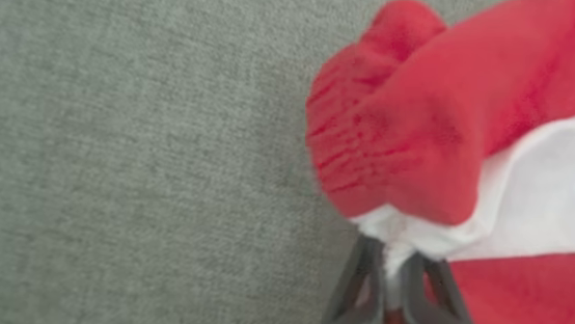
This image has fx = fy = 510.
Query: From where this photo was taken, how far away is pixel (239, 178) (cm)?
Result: Pixel (239, 178) sits about 11.4 cm away.
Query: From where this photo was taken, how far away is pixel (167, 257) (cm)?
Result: Pixel (167, 257) sits about 10.6 cm away.
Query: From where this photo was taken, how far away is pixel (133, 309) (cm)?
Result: Pixel (133, 309) sits about 10.1 cm away.
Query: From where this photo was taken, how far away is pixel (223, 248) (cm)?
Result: Pixel (223, 248) sits about 10.8 cm away.
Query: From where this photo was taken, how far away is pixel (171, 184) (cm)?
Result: Pixel (171, 184) sits about 11.0 cm away.
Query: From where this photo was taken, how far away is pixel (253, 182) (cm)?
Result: Pixel (253, 182) sits about 11.4 cm away.
